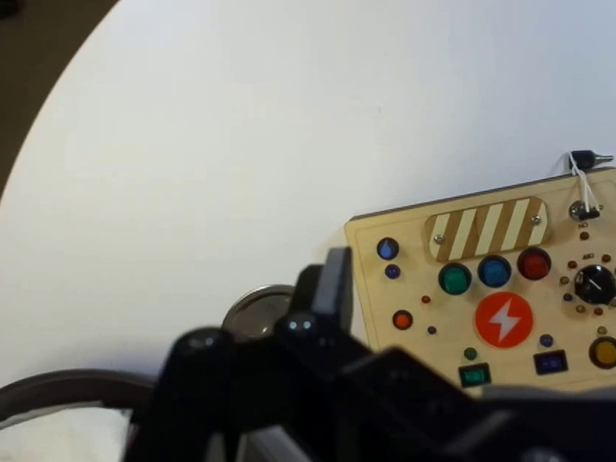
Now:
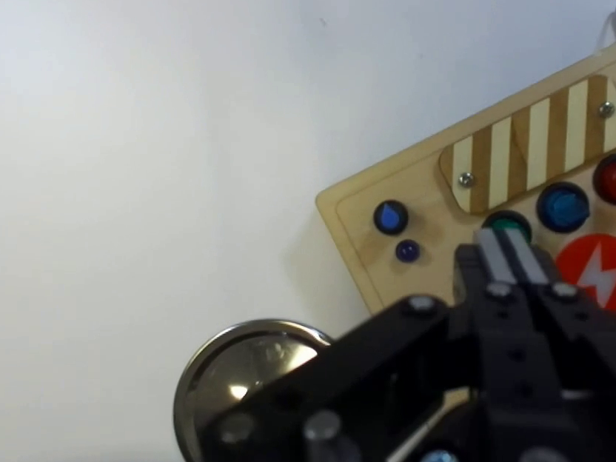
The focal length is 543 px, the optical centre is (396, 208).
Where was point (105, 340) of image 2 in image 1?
[187, 273]
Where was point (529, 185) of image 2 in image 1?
[477, 252]
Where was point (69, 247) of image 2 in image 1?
[179, 208]
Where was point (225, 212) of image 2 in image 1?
[284, 212]
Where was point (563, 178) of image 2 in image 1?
[499, 253]
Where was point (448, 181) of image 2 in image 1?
[428, 236]
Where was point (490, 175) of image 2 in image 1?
[454, 240]
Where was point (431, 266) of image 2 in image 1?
[404, 284]
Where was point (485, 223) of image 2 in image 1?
[444, 268]
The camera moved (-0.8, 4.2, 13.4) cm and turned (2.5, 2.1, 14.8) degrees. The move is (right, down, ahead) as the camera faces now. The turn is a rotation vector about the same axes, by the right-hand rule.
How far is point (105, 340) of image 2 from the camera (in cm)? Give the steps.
Same point in image 1: (187, 273)
Lens distortion: small
Corrected for the turn = (187, 273) rotated by (-2.5, -2.1, -14.8) degrees = (189, 353)
Parallax in x = 189 - 105 = 84 px
Pixels from centre = 189 - 396 = -207 px
Depth = (focal length × move right - pixels from centre × move ahead) / parallax = (543 × (-0.8) - (-207) × 13.4) / 84 = (-434.4 - (-2773.8)) / 84 = 2339.4 / 84 = 27.9 cm
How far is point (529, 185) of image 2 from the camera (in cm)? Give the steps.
Same point in image 1: (477, 252)
Lens distortion: small
Corrected for the turn = (477, 252) rotated by (-2.5, -2.1, -14.8) degrees = (469, 256)
Parallax in y = 256 - 185 = 71 px
Pixels from centre = 256 - 208 = 48 px
Depth = (focal length × move down - pixels from centre × move ahead) / parallax = (543 × 4.2 - 48 × 13.4) / 71 = (2280.6 - 643.2) / 71 = 1637.4 / 71 = 23.1 cm
